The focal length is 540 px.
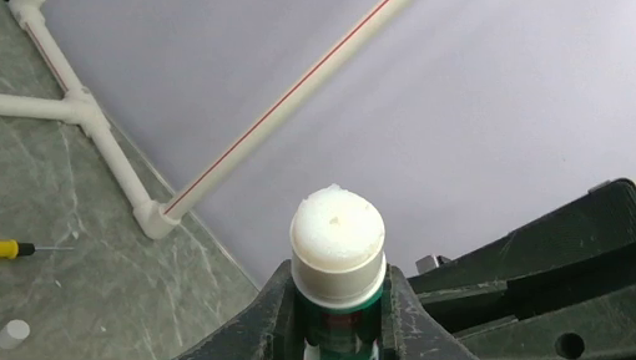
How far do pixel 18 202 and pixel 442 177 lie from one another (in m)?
0.539

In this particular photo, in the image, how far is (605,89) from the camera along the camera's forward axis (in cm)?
70.5

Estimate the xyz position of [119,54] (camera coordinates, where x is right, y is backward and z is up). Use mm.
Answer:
(-298, -855, 189)

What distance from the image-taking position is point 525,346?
6.11 inches

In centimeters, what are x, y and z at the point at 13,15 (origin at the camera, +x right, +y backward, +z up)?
(-43.0, -81.9, 23.2)

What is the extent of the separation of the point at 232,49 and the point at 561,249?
699mm

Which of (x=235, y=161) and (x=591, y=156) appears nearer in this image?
(x=235, y=161)

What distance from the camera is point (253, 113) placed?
2.709 ft

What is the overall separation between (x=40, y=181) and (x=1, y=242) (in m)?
0.124

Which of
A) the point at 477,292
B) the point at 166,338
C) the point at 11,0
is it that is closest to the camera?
the point at 477,292

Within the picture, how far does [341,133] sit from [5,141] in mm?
422

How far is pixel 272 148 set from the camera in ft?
2.744

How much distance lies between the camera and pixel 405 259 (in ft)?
2.754

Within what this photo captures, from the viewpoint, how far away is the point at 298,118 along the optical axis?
813 millimetres

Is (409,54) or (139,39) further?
(139,39)

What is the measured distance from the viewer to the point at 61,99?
780 mm

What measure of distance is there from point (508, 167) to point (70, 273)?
580 millimetres

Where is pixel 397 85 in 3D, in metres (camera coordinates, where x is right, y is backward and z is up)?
(0.114, -0.765, 0.134)

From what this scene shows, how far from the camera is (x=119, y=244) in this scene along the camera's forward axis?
2.265 ft

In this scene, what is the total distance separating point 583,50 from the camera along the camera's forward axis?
2.294 feet

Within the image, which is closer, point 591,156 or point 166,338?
point 166,338

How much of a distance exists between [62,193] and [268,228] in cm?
30.9

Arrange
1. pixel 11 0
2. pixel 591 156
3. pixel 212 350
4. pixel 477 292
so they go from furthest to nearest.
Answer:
pixel 11 0 > pixel 591 156 > pixel 477 292 > pixel 212 350
